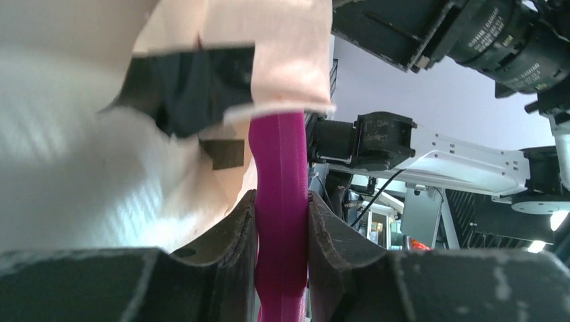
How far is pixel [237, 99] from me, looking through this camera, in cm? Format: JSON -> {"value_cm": 10.0}
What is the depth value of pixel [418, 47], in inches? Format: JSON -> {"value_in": 8.4}
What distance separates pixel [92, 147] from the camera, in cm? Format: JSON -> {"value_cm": 9.4}
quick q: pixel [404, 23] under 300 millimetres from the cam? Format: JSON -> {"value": true}
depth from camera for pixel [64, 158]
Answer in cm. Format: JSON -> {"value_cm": 8.5}
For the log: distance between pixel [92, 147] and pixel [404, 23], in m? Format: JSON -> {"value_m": 0.215}
